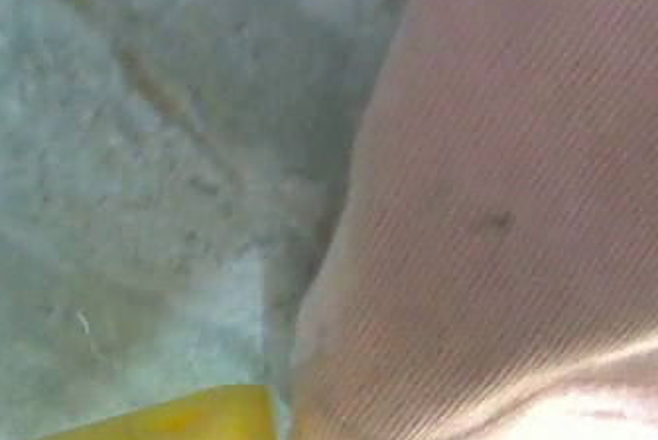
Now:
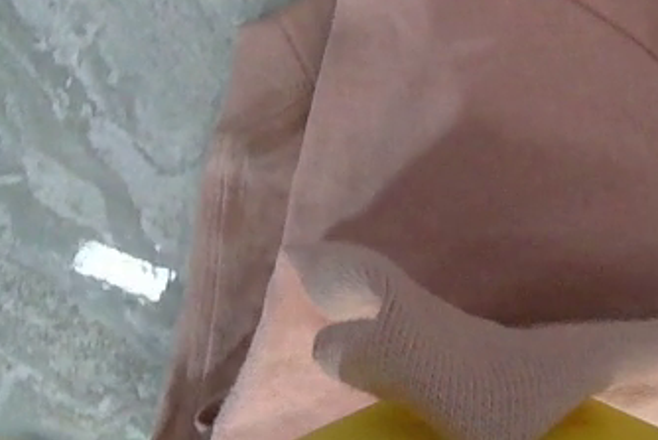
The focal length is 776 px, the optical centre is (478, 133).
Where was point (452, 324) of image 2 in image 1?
moved
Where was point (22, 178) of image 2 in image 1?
out of view
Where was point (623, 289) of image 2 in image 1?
out of view
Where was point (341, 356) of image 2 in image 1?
moved
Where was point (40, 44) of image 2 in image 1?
out of view
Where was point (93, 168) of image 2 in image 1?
out of view
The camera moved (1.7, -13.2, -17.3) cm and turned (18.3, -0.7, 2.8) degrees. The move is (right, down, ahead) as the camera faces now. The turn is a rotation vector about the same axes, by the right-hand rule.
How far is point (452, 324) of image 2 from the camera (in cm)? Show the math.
In image 1: it moved, so can't triangulate
Depth ≈ 9.0 cm
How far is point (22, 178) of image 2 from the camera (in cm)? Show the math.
In image 1: out of view, so can't triangulate
Depth ≈ 19.4 cm
